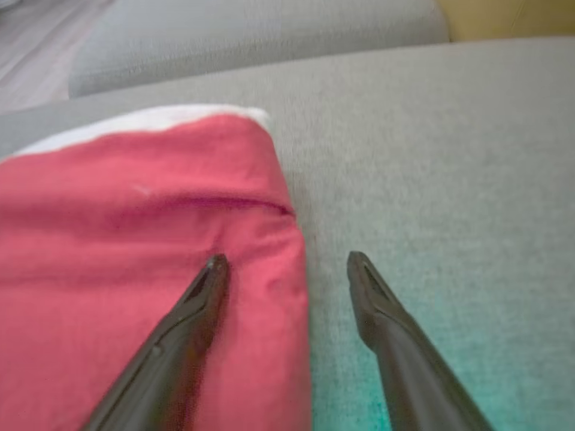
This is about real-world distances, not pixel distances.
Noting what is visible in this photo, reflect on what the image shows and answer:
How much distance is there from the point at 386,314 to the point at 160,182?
85 millimetres

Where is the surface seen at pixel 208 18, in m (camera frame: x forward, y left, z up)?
(0.417, 0.108, 0.268)

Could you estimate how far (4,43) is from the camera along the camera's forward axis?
5.734 feet

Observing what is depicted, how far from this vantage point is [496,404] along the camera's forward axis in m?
0.086

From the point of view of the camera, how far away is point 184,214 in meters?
0.104

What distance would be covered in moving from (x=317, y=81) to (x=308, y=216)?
12.8cm

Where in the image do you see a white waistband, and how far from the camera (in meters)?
(166, 118), 0.120 meters

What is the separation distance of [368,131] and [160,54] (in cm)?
35.5

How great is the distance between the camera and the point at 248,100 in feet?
0.694

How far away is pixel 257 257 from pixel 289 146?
0.289 feet

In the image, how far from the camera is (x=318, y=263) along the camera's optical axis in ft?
0.395

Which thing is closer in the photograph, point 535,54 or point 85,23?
point 535,54

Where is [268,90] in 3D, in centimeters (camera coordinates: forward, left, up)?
(21.8, 1.4, 8.9)

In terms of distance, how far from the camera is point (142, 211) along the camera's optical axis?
0.333 feet

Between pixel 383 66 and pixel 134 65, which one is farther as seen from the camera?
pixel 134 65

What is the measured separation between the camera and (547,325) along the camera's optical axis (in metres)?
0.099

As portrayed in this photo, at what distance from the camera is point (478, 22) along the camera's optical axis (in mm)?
395
